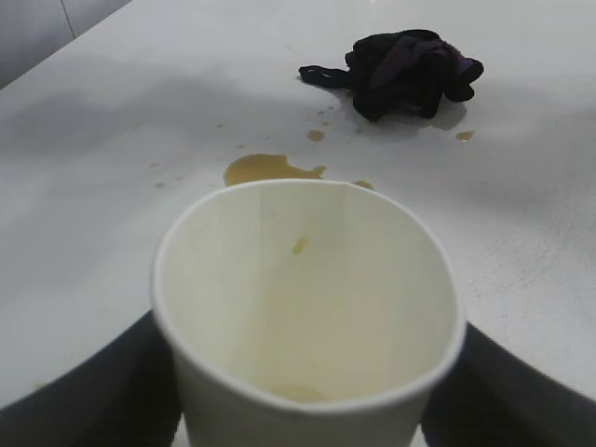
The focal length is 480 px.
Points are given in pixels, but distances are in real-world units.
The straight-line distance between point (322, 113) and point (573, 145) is 15 centimetres.
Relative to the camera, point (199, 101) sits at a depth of 32 centimetres.
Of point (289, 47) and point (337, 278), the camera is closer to point (337, 278).
